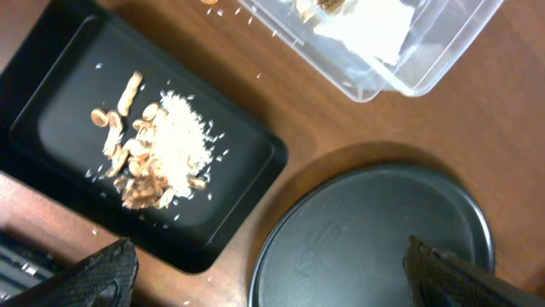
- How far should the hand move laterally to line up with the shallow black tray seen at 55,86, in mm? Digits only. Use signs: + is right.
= -232
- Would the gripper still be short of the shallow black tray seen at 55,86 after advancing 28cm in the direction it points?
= no
